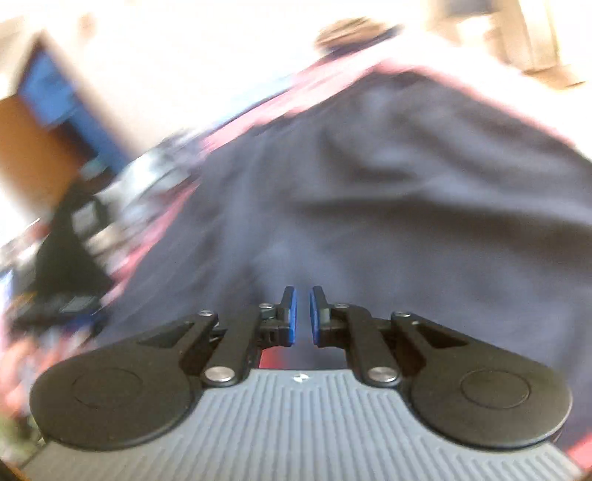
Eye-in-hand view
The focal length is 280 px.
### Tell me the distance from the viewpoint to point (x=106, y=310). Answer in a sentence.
The camera is 37.5 centimetres from point (x=106, y=310).

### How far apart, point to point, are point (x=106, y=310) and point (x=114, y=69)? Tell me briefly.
Somewhere around 179.4 centimetres.

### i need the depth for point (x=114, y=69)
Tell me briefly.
Close to 130.1 centimetres.

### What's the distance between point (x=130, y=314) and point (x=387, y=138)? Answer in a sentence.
That's roughly 39.5 centimetres.

